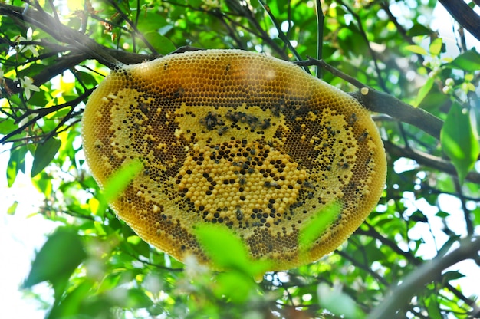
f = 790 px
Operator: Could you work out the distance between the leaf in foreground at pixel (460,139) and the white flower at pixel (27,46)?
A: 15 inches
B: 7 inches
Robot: A
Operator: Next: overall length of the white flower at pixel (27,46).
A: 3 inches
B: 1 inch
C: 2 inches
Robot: B
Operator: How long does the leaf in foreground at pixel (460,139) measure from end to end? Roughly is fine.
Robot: 2 inches.
